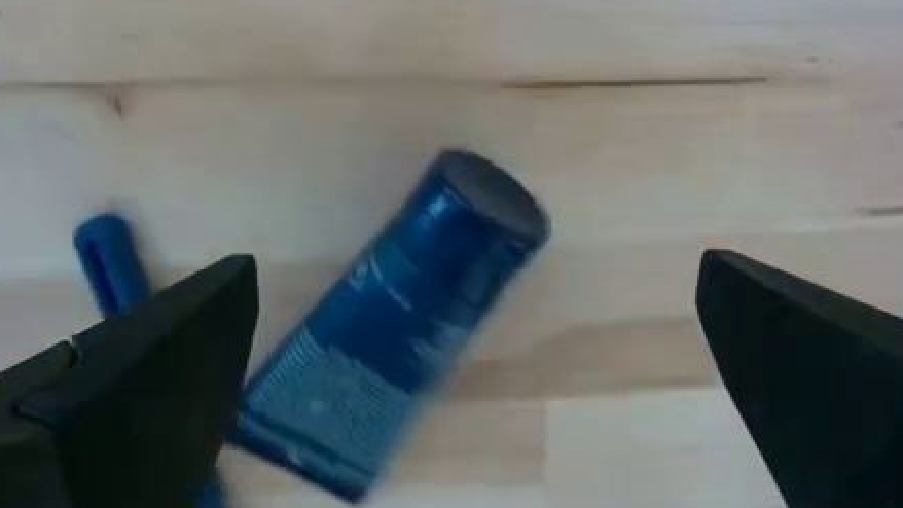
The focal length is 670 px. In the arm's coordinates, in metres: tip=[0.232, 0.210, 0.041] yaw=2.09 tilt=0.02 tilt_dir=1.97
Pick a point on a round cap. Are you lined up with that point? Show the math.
Round cap: at (478, 208)
Spot straight below the gripper: (484, 234)
Offset right in the picture ≈ -0.001 m
Offset up in the picture ≈ 0.005 m
Picture right, in the arm's axes = (cos(yaw), sin(yaw)) = (cos(2.09), sin(2.09)) = (-0.496, 0.868)
Picture up, in the arm's axes = (-sin(yaw), cos(yaw)) = (-0.868, -0.496)
Move = offset right * picture right + offset up * picture up = -0.001 * (-0.496, 0.868) + 0.005 * (-0.868, -0.496) = (-0.004, -0.003) m
Goal = tip + move = (0.232, 0.210) + (-0.004, -0.003) = (0.228, 0.207) m
Length of the move = sqrt((-0.004)^2 + (-0.003)^2) = 0.005 m
Lined up (within 0.02 m)? 0.005 < 0.02, so yes
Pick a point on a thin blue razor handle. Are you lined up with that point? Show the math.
Thin blue razor handle: at (114, 272)
Spot straight below the gripper: (484, 234)
Offset right in the picture ≈ -0.083 m
Offset up in the picture ≈ -0.019 m
Picture right, in the arm's axes = (cos(yaw), sin(yaw)) = (cos(2.09), sin(2.09)) = (-0.496, 0.868)
Picture up, in the arm's axes = (-sin(yaw), cos(yaw)) = (-0.868, -0.496)
Move = offset right * picture right + offset up * picture up = -0.083 * (-0.496, 0.868) + (-0.019) * (-0.868, -0.496) = (0.058, -0.063) m
Goal = tip + move = (0.232, 0.210) + (0.058, -0.063) = (0.290, 0.147) m
Length of the move = sqrt(0.058^2 + (-0.063)^2) = 0.086 m
Lined up (within 0.02 m)? 0.086 >= 0.02, so no
